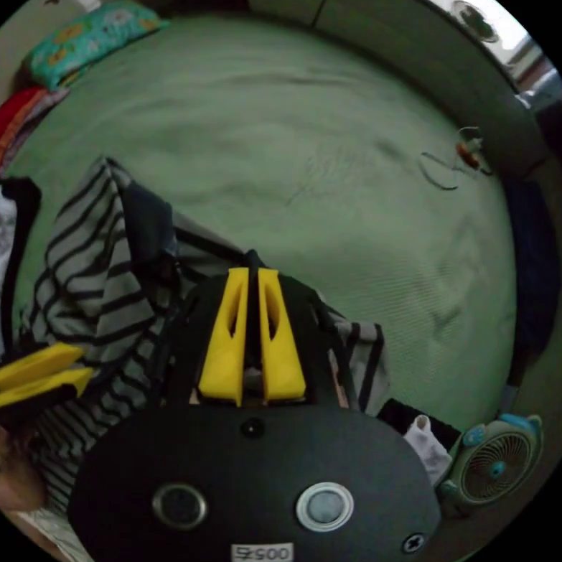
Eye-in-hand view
depth reading for point (x=323, y=210):
315 mm.
point (x=308, y=228) or point (x=326, y=128) farther away:
Point (x=326, y=128).
lens-to-point (x=175, y=164) distance:
273 mm.
depth at point (x=421, y=328):
329 mm.
d(point (x=421, y=328), point (x=308, y=228)):
285 mm.
point (x=257, y=97) depth estimate:
331 mm.
point (x=365, y=239) camera range:
325 mm.
